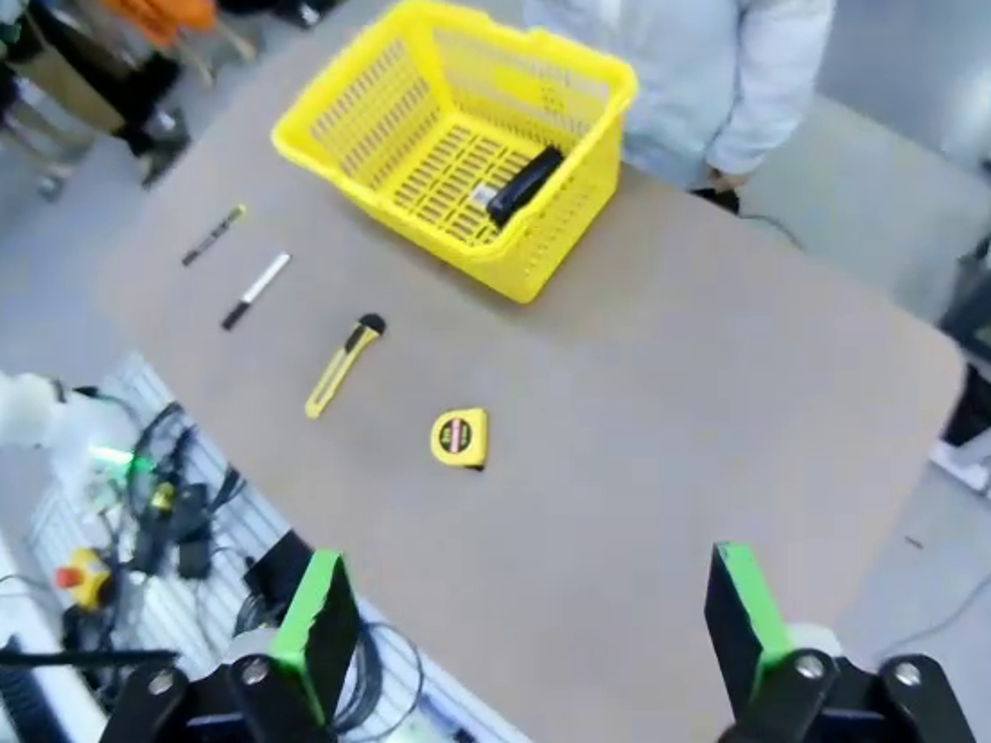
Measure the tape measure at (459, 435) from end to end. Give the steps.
Physical size ≈ 5.9 cm
Opposite edges: (459, 410), (459, 465)
Size in pixels = 465 - 410 = 55 px
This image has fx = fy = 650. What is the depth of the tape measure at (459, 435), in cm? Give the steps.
Depth = focal length * physical size / size in pixels = 650 * 5.9 / 55 = 69.7 cm
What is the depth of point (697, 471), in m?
0.640
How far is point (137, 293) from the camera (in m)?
0.899
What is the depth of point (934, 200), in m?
1.659
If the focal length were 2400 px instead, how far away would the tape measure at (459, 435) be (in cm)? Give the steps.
Depth = focal length * physical size / size in pixels = 2400 * 5.9 / 55 = 257.5 cm
